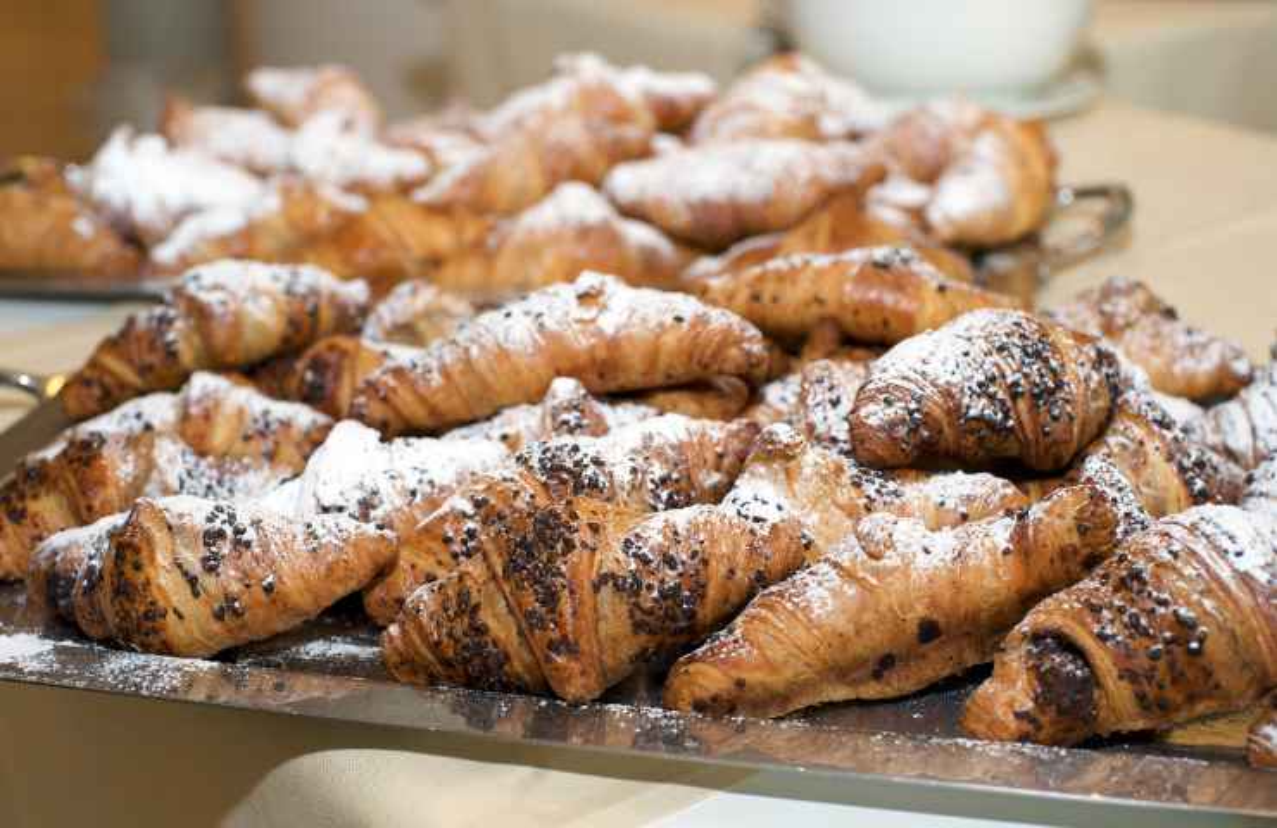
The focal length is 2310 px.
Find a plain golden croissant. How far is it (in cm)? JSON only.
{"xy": [893, 608], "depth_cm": 62.0}
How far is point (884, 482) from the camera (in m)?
0.66
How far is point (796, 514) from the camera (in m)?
0.65
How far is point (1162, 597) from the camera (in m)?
0.60
